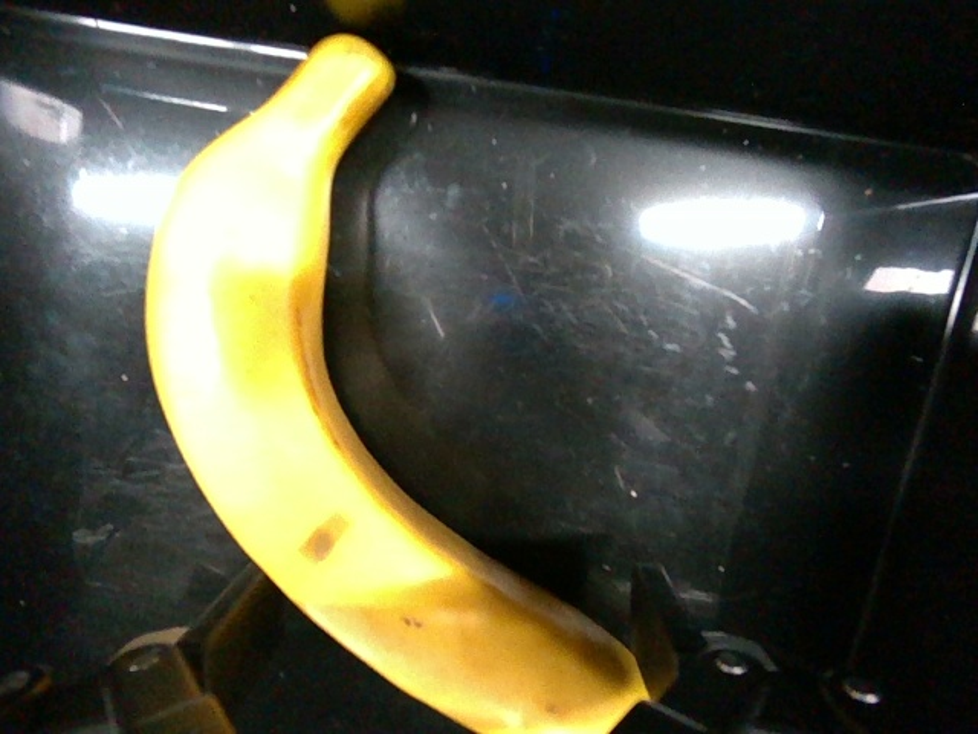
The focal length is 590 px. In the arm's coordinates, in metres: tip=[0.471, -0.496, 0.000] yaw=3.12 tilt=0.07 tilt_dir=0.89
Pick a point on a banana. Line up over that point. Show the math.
Banana: pixel (443, 620)
Going straight down, the gripper lands at: (456, 597)
Gap right in the image ≈ 0.000 m
Gap up in the image ≈ 0.010 m, after correcting for the viewing angle (in raw pixels, the point is below the landing spot)
Image right, in the arm's axes = (cos(yaw), sin(yaw)) = (cos(3.12), sin(3.12)) = (-1.000, 0.022)
Image up, in the arm's axes = (-sin(yaw), cos(yaw)) = (-0.022, -1.000)
Move = gap right × image right + gap up × image up = 0.000 × (-1.000, 0.022) + 0.010 × (-0.022, -1.000) = (0.000, -0.010) m
Goal = tip + move = (0.471, -0.496) + (0.000, -0.010) = (0.471, -0.506) m
Length of the move = √(0.000² + (-0.010)²) = 0.010 m
Already lined up (within 0.02 m)? 0.010 < 0.02, so yes
